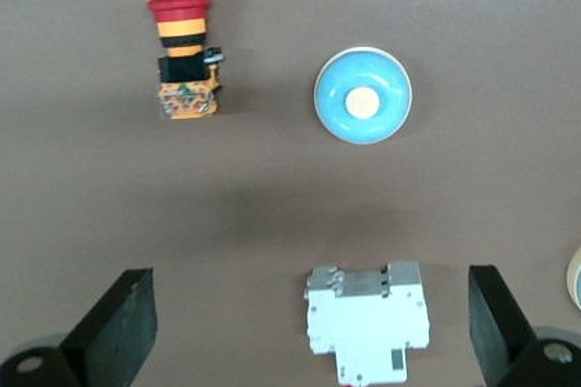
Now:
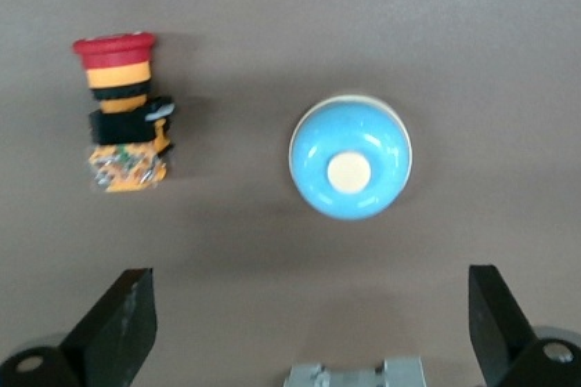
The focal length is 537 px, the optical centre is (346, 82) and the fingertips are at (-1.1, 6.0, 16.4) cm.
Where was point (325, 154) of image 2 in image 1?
[344, 89]
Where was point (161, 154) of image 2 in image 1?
[214, 91]
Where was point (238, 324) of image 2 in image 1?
[271, 232]
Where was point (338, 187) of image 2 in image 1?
[353, 116]
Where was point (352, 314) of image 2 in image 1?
[362, 225]
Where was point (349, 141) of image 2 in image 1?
[362, 80]
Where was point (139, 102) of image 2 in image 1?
[197, 50]
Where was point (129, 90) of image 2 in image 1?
[190, 39]
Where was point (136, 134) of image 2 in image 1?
[196, 74]
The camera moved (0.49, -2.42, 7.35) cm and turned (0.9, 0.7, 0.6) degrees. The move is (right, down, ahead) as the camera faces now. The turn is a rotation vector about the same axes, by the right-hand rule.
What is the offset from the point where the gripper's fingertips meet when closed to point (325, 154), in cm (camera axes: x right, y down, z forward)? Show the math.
Match in image 1: (344, 89)
Lens distortion: small
With the camera's turn undone = (344, 89) rotated by (-0.9, -0.7, -0.6) degrees = (338, 97)
Shift in y = 97 - 154 = -57 px
Pixels from centre = 97 - 82 = 15 px
Depth = (focal length * move down - pixels from centre * move ahead) / shift = (537 * (-2.42) - 15 * 7.35) / (-57) = (-1299.54 - 110.25) / (-57) = -1409.79 / (-57) = 24.7 cm
Right of the camera = (x - centre x) * depth / focal length = (325 - 346) * 24.7 / 537 = -1.0 cm
Down from the camera = (y - centre y) * depth / focal length = (154 - 82) * 24.7 / 537 = 3.3 cm
Offset = (right, down, depth) - fingertips = (-1.0, 3.3, 24.7) - (-1.1, 6.0, 16.4) = (0.1, -2.7, 8.3) cm
Would the fingertips close on that exact spot? no
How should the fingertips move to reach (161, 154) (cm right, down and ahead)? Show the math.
Match in image 1: (214, 91)
Lens distortion: small
With the camera's turn undone = (214, 91) rotated by (-0.9, -0.7, -0.6) degrees = (207, 101)
Shift in y = 101 - 154 = -53 px
Pixels from centre = 101 - 82 = 19 px
Depth = (focal length * move down - pixels from centre * move ahead) / shift = (537 * (-2.42) - 19 * 7.35) / (-53) = (-1299.54 - 139.65) / (-53) = -1439.19 / (-53) = 27.2 cm
Right of the camera = (x - centre x) * depth / focal length = (161 - 346) * 27.2 / 537 = -9.4 cm
Down from the camera = (y - centre y) * depth / focal length = (154 - 82) * 27.2 / 537 = 3.6 cm
Offset = (right, down, depth) - fingertips = (-9.4, 3.6, 27.2) - (-1.1, 6.0, 16.4) = (-8.3, -2.4, 10.8) cm
Would the fingertips close on that exact spot? no
